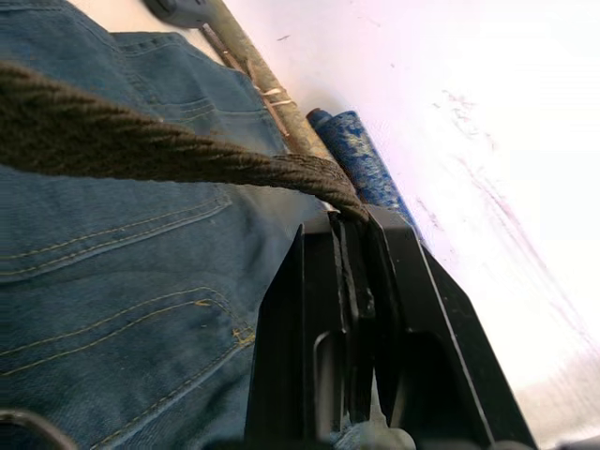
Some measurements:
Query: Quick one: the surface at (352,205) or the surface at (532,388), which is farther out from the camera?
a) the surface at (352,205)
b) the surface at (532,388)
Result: b)
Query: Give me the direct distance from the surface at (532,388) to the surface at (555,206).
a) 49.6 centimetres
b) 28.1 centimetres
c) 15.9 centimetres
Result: b)
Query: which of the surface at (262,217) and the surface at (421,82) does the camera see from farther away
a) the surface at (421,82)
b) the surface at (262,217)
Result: a)
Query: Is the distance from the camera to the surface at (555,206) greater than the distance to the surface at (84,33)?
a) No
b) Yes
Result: b)
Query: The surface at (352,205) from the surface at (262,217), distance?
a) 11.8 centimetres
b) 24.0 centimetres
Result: b)
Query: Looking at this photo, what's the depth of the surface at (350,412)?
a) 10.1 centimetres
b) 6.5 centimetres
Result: b)
